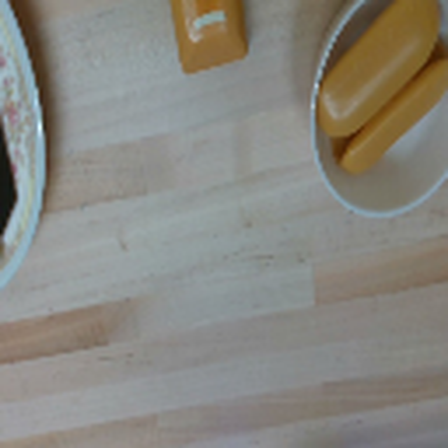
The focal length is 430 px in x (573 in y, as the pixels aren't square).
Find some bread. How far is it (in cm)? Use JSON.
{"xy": [208, 29], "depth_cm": 28.1}
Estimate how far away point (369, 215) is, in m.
0.310
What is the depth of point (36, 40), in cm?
30.6
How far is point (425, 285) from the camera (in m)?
0.379
